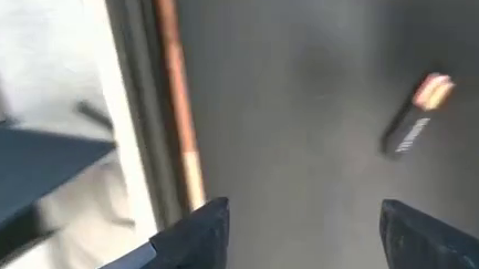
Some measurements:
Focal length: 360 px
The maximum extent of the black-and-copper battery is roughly five centimetres.
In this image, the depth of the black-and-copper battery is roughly sixteen centimetres.
